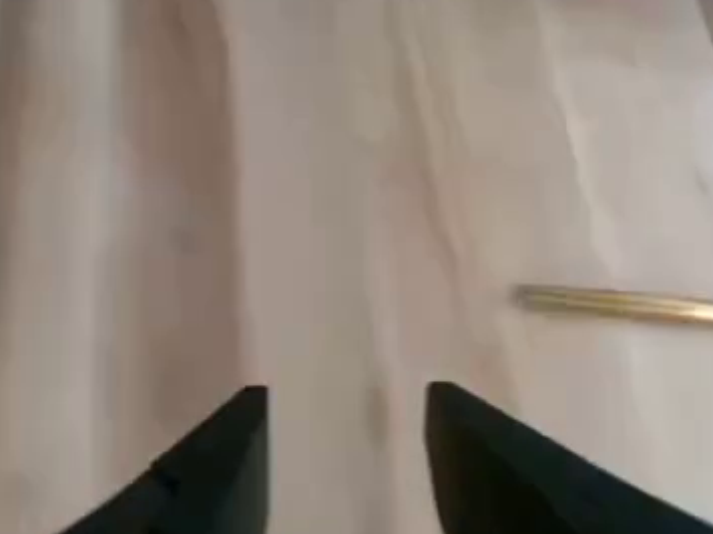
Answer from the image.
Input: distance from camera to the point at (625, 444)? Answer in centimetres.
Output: 22.2 cm
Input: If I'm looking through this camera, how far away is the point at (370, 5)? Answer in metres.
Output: 0.279 m
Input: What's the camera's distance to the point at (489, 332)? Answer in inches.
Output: 8.9 in
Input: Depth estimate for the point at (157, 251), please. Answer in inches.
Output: 8.1 in
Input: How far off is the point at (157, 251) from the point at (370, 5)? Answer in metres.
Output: 0.145 m
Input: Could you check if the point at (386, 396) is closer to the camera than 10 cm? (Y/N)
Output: N
